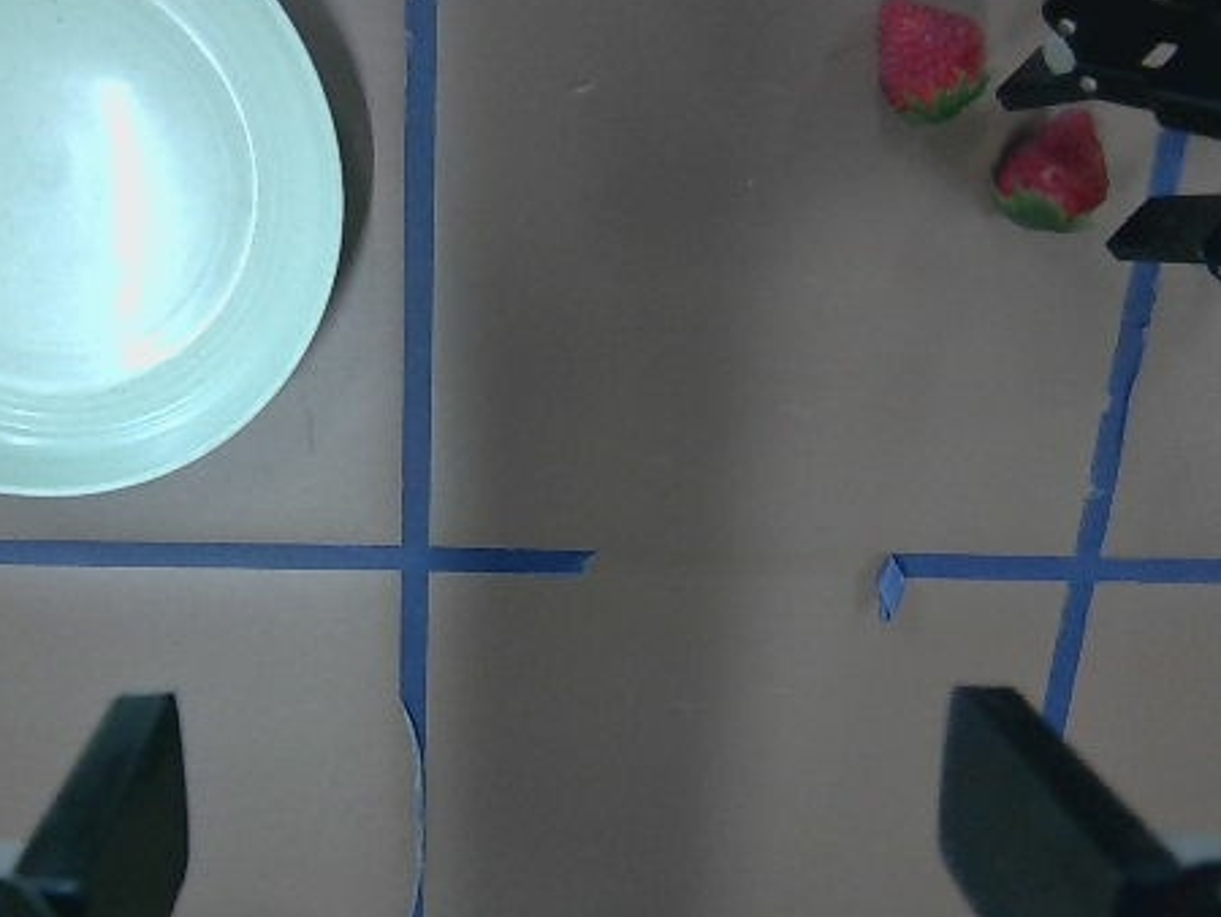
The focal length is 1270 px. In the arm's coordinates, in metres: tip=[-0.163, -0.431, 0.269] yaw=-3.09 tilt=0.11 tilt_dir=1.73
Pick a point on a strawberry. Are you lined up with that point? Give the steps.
Strawberry: pixel (926, 44)
Spot straight below the gripper: (511, 277)
Gap right in the image: about 0.122 m
Gap up in the image: about 0.073 m
Image right, in the arm's axes = (cos(yaw), sin(yaw)) = (cos(-3.09), sin(-3.09)) = (-0.999, -0.052)
Image up, in the arm's axes = (-sin(yaw), cos(yaw)) = (0.052, -0.999)
Move = gap right * image right + gap up * image up = 0.122 * (-0.999, -0.052) + 0.073 * (0.052, -0.999) = (-0.118, -0.079) m
Target = tip + move = (-0.163, -0.431) + (-0.118, -0.079) = (-0.281, -0.510) m
Length of the move = sqrt((-0.118)^2 + (-0.079)^2) = 0.142 m
Lined up (within 0.02 m)? 0.142 >= 0.02, so no
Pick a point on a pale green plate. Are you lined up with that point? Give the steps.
Pale green plate: pixel (17, 158)
Spot straight below the gripper: (511, 277)
Gap right in the image: about -0.156 m
Gap up in the image: about 0.043 m
Image right, in the arm's axes = (cos(yaw), sin(yaw)) = (cos(-3.09), sin(-3.09)) = (-0.999, -0.052)
Image up, in the arm's axes = (-sin(yaw), cos(yaw)) = (0.052, -0.999)
Move = gap right * image right + gap up * image up = -0.156 * (-0.999, -0.052) + 0.043 * (0.052, -0.999) = (0.158, -0.035) m
Target = tip + move = (-0.163, -0.431) + (0.158, -0.035) = (-0.005, -0.466) m
Length of the move = sqrt(0.158^2 + (-0.035)^2) = 0.162 m
Lined up (within 0.02 m)? 0.162 >= 0.02, so no
